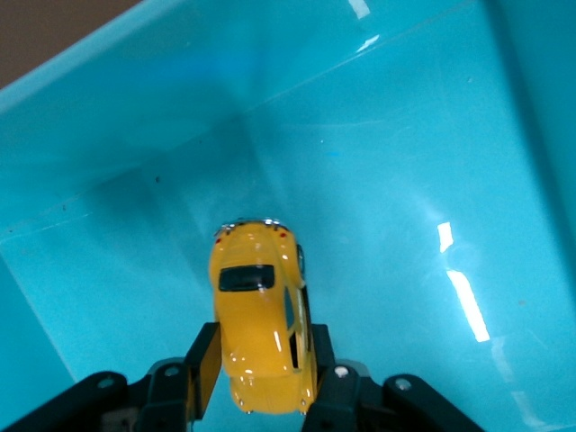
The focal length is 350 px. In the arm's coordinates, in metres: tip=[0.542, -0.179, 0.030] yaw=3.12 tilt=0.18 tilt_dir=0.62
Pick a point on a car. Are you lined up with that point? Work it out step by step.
Car: at (259, 315)
Going straight down, the gripper lands at: (267, 344)
Offset right in the image ≈ 0.001 m
Offset up in the image ≈ 0.022 m
Image right, in the arm's axes = (cos(yaw), sin(yaw)) = (cos(3.12), sin(3.12)) = (-1.000, 0.022)
Image up, in the arm's axes = (-sin(yaw), cos(yaw)) = (-0.022, -1.000)
Move = offset right × image right + offset up × image up = 0.001 × (-1.000, 0.022) + 0.022 × (-0.022, -1.000) = (-0.001, -0.022) m
Target = tip + move = (0.542, -0.179) + (-0.001, -0.022) = (0.541, -0.201) m
Distance to move = √((-0.001)² + (-0.022)²) = 0.022 m
Lined up (within 0.02 m)? 0.022 ≥ 0.02, so no
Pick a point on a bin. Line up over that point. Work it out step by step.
Bin: at (432, 135)
Going straight down, the gripper lands at: (267, 344)
Offset right in the image ≈ 0.076 m
Offset up in the image ≈ 0.096 m
Image right, in the arm's axes = (cos(yaw), sin(yaw)) = (cos(3.12), sin(3.12)) = (-1.000, 0.022)
Image up, in the arm's axes = (-sin(yaw), cos(yaw)) = (-0.022, -1.000)
Move = offset right × image right + offset up × image up = 0.076 × (-1.000, 0.022) + 0.096 × (-0.022, -1.000) = (-0.078, -0.094) m
Target = tip + move = (0.542, -0.179) + (-0.078, -0.094) = (0.464, -0.273) m
Distance to move = √((-0.078)² + (-0.094)²) = 0.122 m
Already lined up (within 0.02 m)? 0.122 ≥ 0.02, so no
